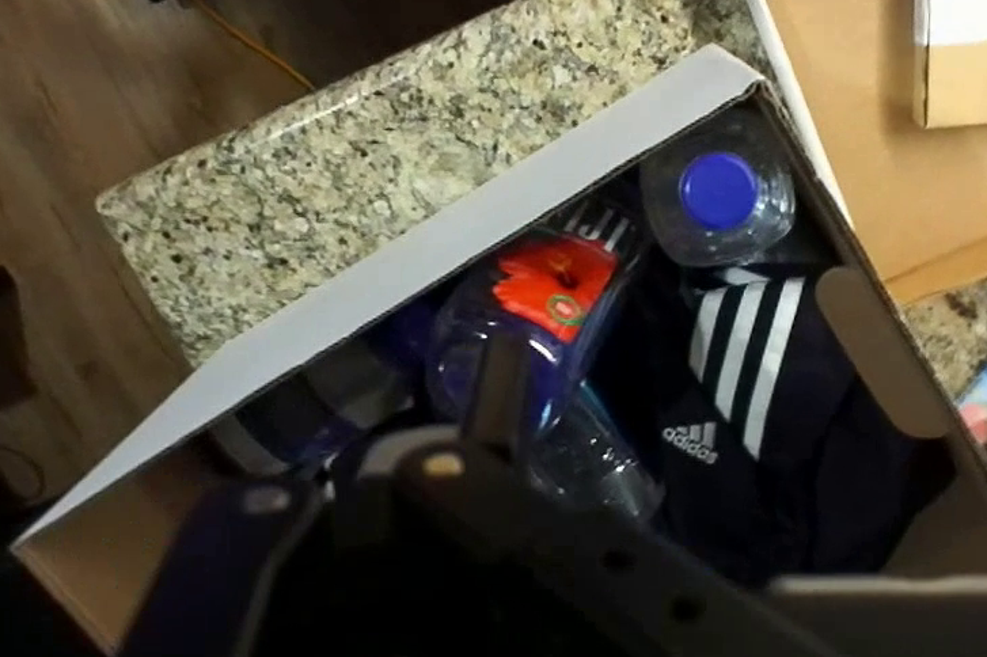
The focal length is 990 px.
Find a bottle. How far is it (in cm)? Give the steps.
Pixel: (717, 181)
Opposite edges: (653, 232), (785, 159)
Size in pixels = sqrt((785 - 653)**2 + (232 - 159)**2) = 151 px
Real size ~ 6.3 cm
Depth = focal length * real size / size in pixels = 990 * 6.3 / 151 = 41.3 cm
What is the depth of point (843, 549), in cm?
56.9
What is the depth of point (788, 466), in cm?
55.4
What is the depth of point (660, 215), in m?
0.419
